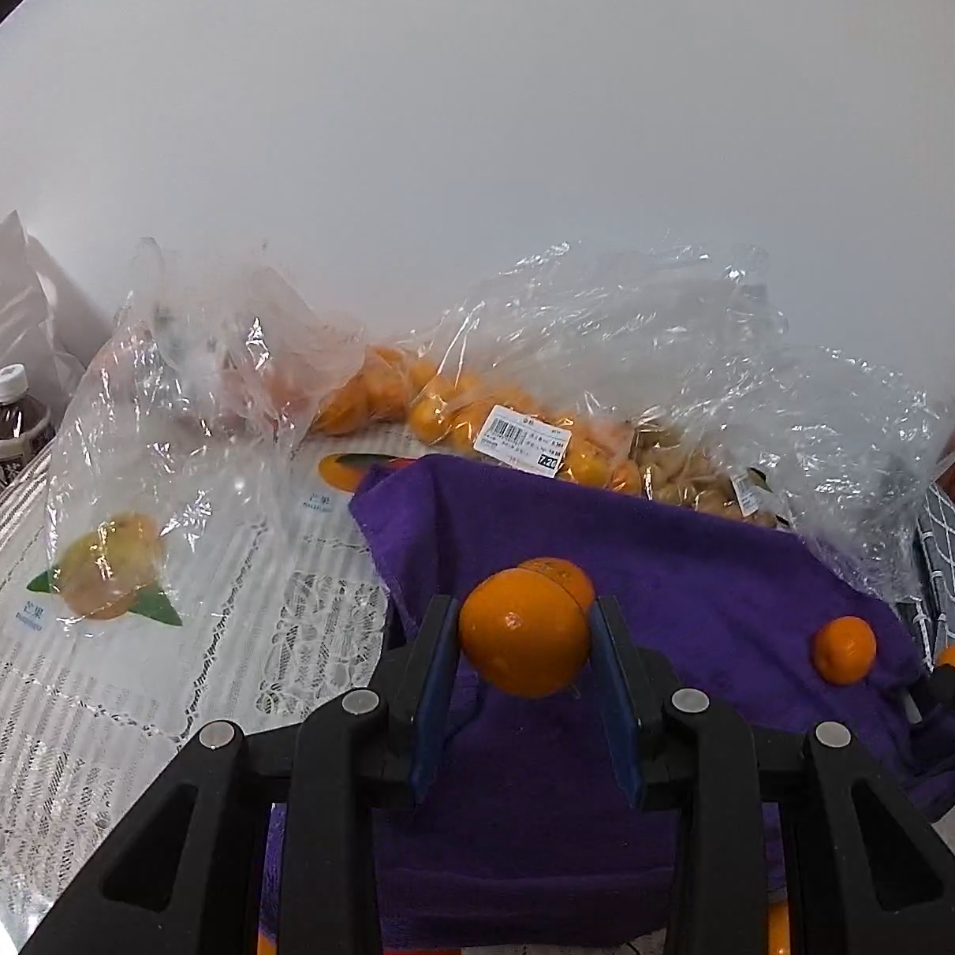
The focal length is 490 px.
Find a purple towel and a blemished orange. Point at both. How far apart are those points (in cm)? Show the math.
Purple towel: pixel (524, 844), depth ≈ 13.5 cm
Blemished orange: pixel (524, 630), depth ≈ 10.5 cm
Offset across the image ≈ 9.2 cm
Depth offset = 13.5 - 10.5 = 3.0 cm
Straight-line distance = √(offset across the image² + depth offset²) = √(9.2² + 3.0²) = 9.7 cm
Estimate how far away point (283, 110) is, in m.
0.264
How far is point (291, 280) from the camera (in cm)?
34.8
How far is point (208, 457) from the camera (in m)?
0.200
